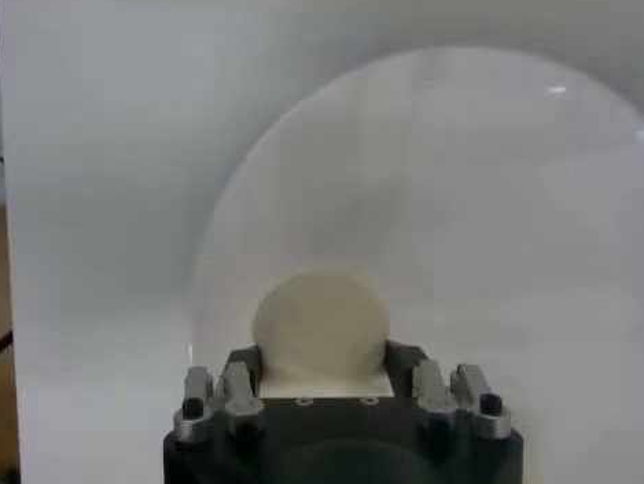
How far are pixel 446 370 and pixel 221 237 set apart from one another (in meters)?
0.158

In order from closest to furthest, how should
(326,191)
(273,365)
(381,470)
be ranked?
1. (381,470)
2. (273,365)
3. (326,191)

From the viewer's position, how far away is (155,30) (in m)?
0.264

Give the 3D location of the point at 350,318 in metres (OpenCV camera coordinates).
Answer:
(0.014, 0.037, 0.219)

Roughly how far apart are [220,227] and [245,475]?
0.149 meters

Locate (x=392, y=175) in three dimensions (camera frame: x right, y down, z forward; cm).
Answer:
(4.1, -3.9, 26.9)

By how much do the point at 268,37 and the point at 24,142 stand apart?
0.517 feet

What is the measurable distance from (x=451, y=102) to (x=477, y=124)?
0.021 meters

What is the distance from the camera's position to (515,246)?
0.278 metres

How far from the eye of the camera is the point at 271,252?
10.42 inches

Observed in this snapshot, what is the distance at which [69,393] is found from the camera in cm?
26.6

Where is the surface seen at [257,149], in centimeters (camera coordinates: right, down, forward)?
(-3.5, -5.0, 24.7)

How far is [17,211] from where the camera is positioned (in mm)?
262

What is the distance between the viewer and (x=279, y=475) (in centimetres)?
12.5

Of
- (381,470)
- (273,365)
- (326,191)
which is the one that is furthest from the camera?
(326,191)

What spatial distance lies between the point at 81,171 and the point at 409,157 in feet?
0.638

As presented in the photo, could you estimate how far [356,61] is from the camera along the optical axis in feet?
0.892

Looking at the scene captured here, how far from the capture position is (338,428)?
14.9 centimetres

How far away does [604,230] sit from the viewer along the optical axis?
27.7cm

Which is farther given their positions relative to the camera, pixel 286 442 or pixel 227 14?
pixel 227 14

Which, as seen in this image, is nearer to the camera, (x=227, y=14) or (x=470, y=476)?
(x=470, y=476)

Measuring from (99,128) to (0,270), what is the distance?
88.2 cm

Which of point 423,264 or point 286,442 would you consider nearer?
point 286,442
